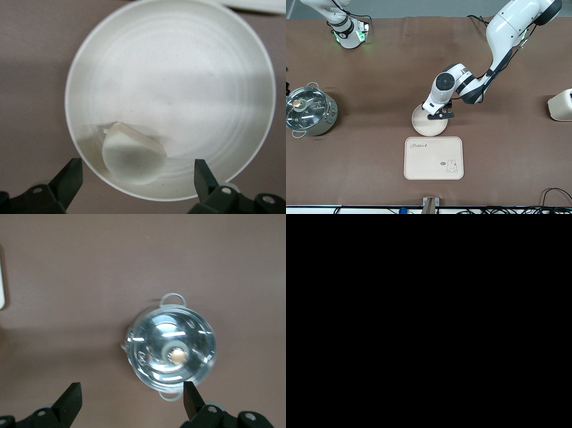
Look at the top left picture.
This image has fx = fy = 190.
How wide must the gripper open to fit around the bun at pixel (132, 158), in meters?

About 0.067 meters.

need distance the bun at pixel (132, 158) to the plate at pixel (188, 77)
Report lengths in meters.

About 0.099 meters.

